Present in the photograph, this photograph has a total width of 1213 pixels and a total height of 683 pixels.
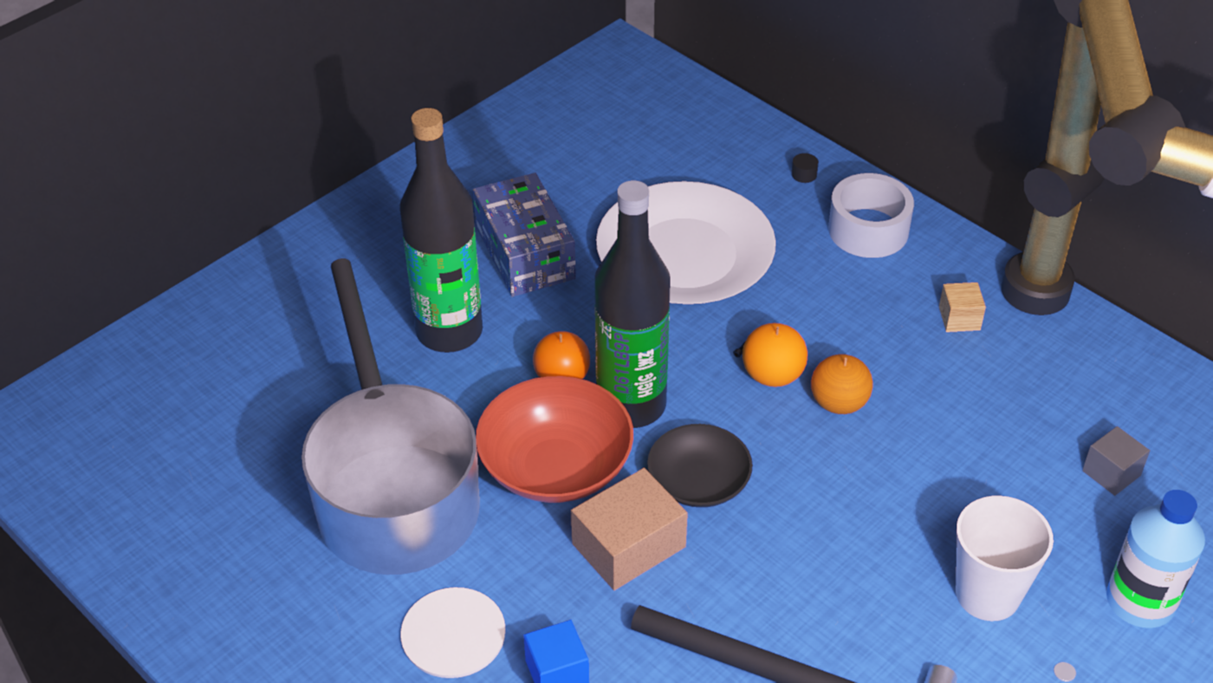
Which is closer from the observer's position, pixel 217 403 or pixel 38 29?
pixel 38 29

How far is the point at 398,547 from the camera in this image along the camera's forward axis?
62.40 inches

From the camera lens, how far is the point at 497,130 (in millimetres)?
2092

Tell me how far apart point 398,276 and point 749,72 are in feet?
2.08

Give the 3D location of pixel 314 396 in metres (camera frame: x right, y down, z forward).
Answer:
(-0.317, 0.060, 1.781)

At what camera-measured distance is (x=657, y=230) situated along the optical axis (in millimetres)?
1955

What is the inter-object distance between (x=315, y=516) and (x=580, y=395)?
302 mm

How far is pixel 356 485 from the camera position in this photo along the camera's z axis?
5.547 ft

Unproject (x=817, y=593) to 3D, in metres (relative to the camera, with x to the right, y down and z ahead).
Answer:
(0.206, 0.245, 1.601)

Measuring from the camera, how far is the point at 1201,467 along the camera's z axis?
1.71 metres

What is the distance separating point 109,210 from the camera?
176.8cm

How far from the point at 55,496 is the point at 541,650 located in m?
0.56

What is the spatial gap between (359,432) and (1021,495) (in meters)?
0.68

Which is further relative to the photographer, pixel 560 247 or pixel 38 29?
pixel 560 247

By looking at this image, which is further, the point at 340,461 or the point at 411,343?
the point at 411,343

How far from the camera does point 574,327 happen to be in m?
1.85

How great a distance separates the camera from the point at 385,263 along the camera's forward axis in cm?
192.4
